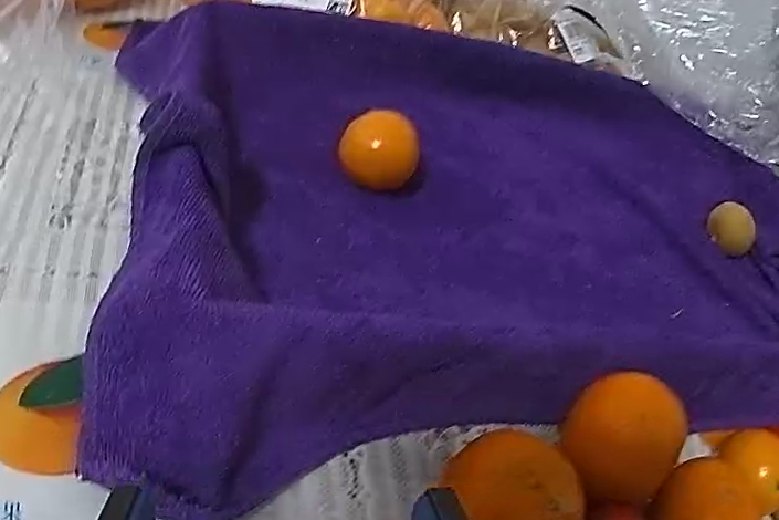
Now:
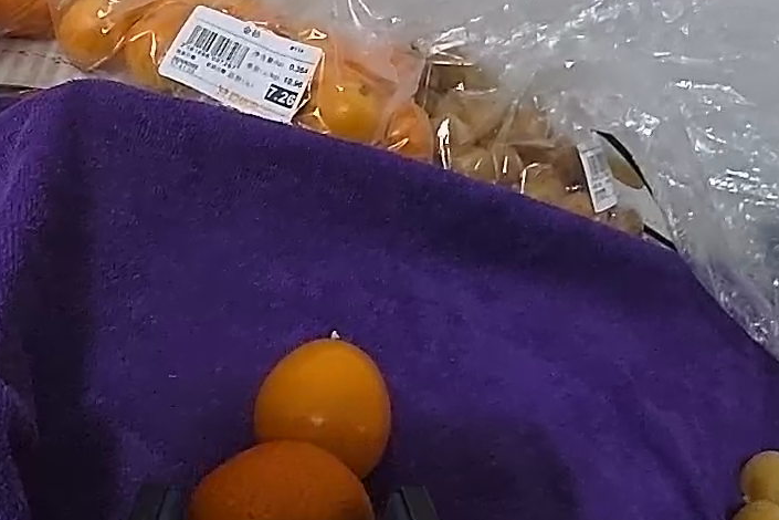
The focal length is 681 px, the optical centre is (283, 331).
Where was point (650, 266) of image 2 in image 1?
[618, 91]
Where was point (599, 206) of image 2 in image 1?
[578, 59]
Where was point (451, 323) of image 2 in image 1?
[467, 127]
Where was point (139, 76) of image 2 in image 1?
[244, 0]
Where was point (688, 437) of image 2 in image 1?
[660, 199]
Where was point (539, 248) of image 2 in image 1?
[525, 80]
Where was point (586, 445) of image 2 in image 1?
[570, 192]
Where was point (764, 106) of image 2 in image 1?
out of view
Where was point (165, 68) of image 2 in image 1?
out of view
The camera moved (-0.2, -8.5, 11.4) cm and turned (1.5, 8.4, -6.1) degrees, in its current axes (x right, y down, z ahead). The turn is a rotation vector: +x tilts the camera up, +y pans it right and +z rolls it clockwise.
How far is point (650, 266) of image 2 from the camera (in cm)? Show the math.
Match in image 1: (618, 91)
Lens distortion: too large to triangulate
Depth by eye ≈ 25.8 cm
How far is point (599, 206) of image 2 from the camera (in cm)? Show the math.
Match in image 1: (578, 59)
Lens distortion: too large to triangulate
Depth by eye ≈ 28.4 cm
